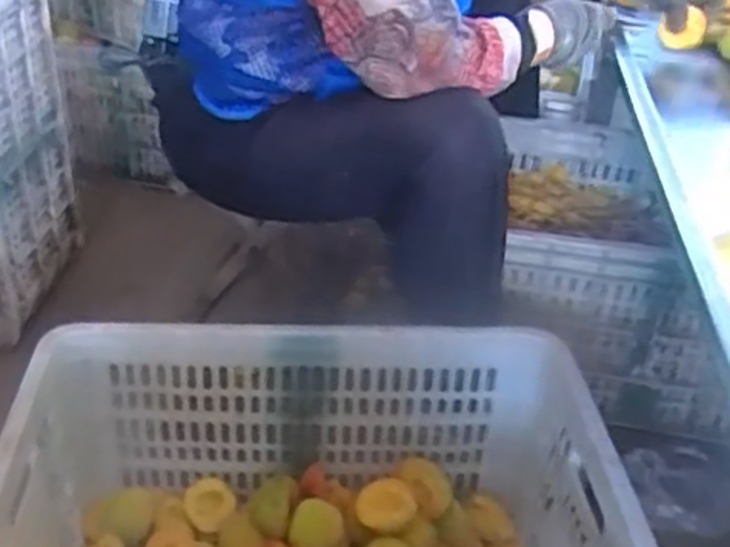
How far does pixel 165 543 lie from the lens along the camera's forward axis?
898mm

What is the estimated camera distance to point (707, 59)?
1228 mm

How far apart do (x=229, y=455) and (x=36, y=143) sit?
2.011 feet

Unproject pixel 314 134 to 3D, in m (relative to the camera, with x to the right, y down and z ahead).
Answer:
(-0.060, -0.160, 1.000)

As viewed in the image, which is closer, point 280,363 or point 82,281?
point 280,363

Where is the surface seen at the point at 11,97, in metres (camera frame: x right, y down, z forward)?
(-0.494, -0.246, 1.173)

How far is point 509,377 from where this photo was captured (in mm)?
904

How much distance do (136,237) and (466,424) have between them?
1.045 metres

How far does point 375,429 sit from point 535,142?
1.971 ft

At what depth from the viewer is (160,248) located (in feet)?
5.825

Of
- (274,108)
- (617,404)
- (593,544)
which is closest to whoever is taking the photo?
(593,544)

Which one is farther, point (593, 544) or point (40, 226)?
point (40, 226)

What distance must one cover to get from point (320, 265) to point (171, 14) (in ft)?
1.779

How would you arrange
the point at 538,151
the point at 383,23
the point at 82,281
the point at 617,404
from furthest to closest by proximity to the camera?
the point at 82,281, the point at 538,151, the point at 617,404, the point at 383,23

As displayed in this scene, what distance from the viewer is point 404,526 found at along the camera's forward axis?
0.907 meters

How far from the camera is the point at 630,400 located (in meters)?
1.183

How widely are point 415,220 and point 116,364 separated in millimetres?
377

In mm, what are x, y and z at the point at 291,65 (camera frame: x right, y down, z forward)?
(-86, -239, 994)

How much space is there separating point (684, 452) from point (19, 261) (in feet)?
3.040

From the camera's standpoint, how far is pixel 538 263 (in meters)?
1.101

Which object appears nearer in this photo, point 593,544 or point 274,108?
point 593,544

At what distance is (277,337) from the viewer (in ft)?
2.895

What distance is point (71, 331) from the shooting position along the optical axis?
847mm
